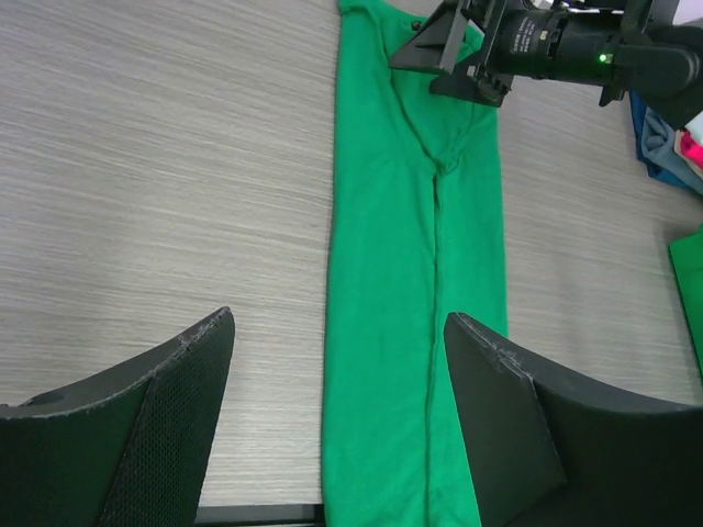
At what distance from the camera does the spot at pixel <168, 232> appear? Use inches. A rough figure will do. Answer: 14in
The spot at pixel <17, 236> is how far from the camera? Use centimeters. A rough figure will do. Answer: 32cm
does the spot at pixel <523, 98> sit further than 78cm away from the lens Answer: No
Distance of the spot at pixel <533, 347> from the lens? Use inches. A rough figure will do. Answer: 19in
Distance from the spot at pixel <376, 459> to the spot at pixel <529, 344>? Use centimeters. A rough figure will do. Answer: 22cm
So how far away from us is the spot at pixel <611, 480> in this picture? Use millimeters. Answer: 61mm
